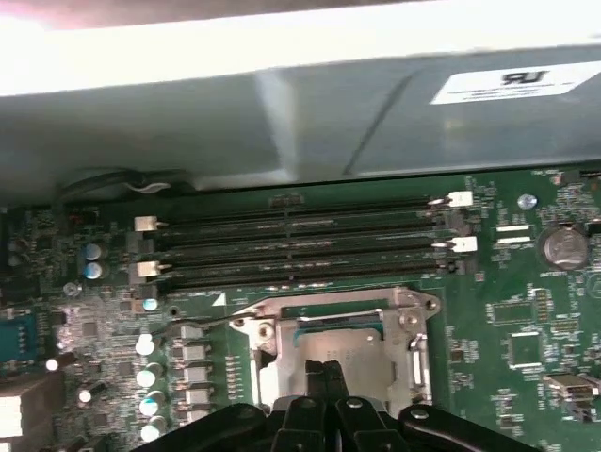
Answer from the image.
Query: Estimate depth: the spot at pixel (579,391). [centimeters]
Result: 16.7 centimeters from the camera.
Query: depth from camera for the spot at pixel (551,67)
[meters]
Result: Depth: 0.070 meters.
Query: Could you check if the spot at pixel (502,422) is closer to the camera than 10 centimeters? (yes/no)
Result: No.
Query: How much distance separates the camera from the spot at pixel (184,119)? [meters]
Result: Around 0.096 meters.
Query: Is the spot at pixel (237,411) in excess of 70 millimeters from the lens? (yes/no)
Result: Yes.
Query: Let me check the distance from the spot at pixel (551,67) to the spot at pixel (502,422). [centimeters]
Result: 17.5 centimeters or so.
